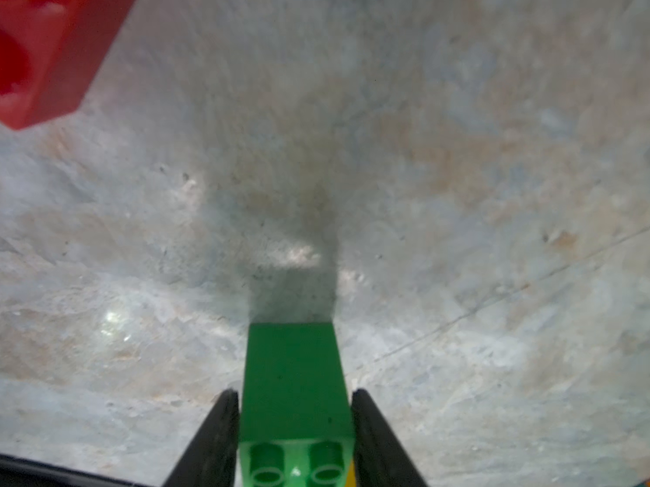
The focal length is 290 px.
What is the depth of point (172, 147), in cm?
7.6
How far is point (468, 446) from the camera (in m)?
0.163
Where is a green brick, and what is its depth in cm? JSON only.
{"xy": [295, 427], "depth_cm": 7.8}
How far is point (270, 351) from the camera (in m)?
0.098
